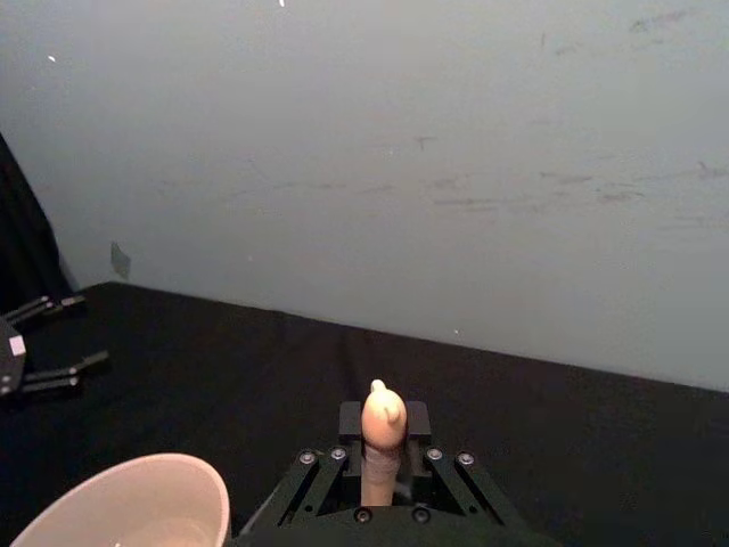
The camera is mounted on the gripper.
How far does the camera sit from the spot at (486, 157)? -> It's roughly 15.2 inches from the lens.
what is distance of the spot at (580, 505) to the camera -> The spot at (580, 505) sits about 11.7 inches away.
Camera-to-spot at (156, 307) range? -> I'd say 27.5 inches.
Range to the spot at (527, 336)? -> Close to 17.5 inches.
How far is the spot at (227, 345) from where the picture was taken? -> I'd say 22.0 inches.
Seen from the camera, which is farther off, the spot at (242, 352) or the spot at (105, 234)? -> That would be the spot at (105, 234).
